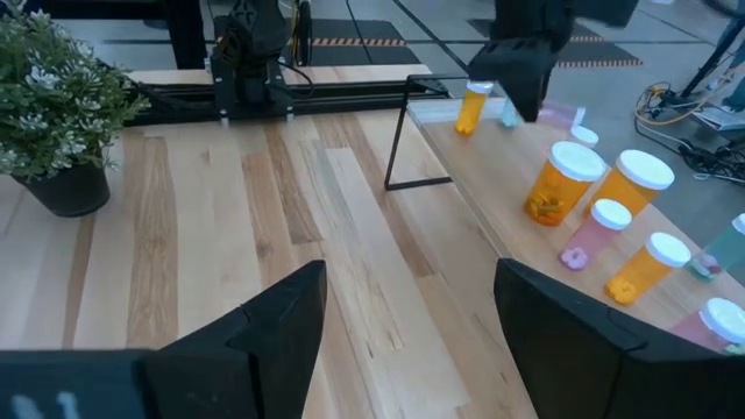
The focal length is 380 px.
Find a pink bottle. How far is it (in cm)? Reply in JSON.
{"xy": [609, 219], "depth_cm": 27.3}
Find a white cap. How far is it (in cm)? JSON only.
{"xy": [643, 168], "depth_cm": 31.8}
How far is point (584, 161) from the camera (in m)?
0.314
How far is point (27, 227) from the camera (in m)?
0.434
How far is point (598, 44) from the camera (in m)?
3.968
